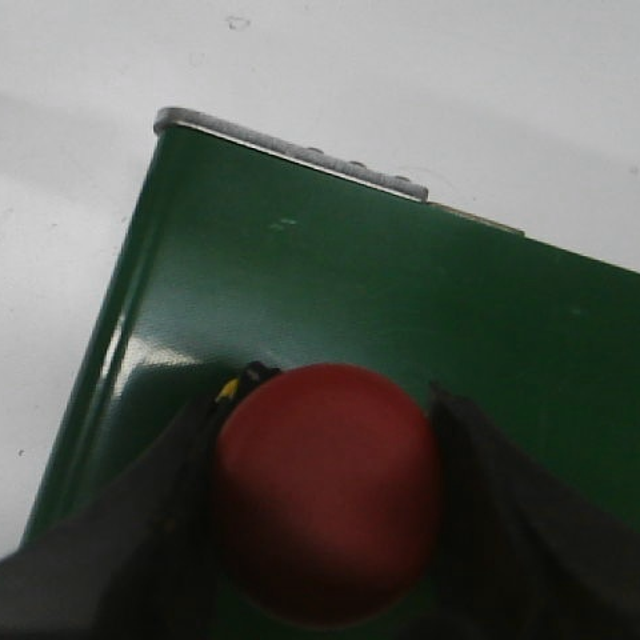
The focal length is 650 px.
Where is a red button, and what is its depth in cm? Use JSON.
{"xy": [328, 492], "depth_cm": 10.3}
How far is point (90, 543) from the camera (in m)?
0.073
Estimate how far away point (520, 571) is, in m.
0.078
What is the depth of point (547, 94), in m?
0.289
